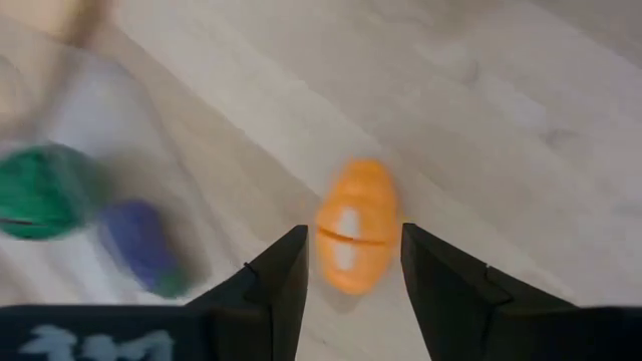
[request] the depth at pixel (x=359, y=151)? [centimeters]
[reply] The distance from the camera to pixel (x=359, y=151) is 18.3 centimeters.
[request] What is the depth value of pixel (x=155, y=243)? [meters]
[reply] Pixel (x=155, y=243) appears at a camera distance of 0.210 meters.
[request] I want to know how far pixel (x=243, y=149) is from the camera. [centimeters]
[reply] The range from the camera to pixel (x=243, y=149) is 20.5 centimeters.
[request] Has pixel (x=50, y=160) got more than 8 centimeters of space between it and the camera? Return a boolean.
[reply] true
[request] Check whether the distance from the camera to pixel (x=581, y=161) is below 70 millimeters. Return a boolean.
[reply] false
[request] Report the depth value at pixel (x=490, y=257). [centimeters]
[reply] The range from the camera to pixel (x=490, y=257) is 16.9 centimeters.
